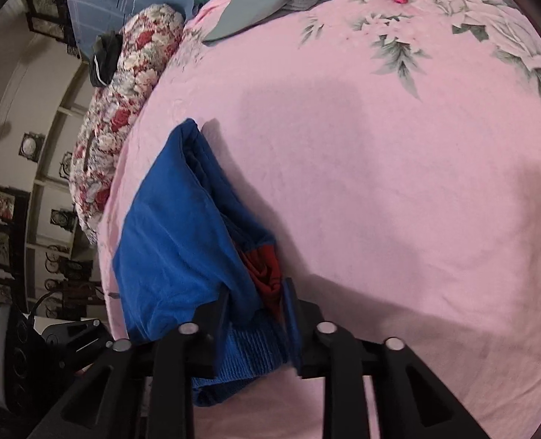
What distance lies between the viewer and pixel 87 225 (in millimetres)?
556

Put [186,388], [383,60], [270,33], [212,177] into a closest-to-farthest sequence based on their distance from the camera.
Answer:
[186,388] < [383,60] < [212,177] < [270,33]

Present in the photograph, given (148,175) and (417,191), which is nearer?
(417,191)

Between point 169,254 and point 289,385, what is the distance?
0.118 metres

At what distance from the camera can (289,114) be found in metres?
0.169

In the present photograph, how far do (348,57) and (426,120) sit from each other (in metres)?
0.088

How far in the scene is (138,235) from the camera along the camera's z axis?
0.175 meters

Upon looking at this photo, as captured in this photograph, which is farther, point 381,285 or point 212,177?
point 212,177

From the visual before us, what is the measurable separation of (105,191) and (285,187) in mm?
665

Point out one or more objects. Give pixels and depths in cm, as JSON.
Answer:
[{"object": "folded blue pants", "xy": [175, 246], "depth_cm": 14.3}, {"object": "floral pillow", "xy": [123, 109], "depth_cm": 51.6}, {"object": "pink sheet", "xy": [393, 209], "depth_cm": 10.8}]

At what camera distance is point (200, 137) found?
223 millimetres

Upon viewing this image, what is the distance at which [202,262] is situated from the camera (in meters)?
0.127

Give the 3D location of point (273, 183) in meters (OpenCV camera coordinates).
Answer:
(0.002, -0.026, 0.165)

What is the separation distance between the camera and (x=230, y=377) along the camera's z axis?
112mm

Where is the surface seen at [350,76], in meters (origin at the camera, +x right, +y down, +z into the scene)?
(0.061, -0.107, 0.138)

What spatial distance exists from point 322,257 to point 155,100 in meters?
0.573

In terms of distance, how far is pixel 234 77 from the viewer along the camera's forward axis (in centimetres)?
24.1

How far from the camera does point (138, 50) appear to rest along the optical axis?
0.457m
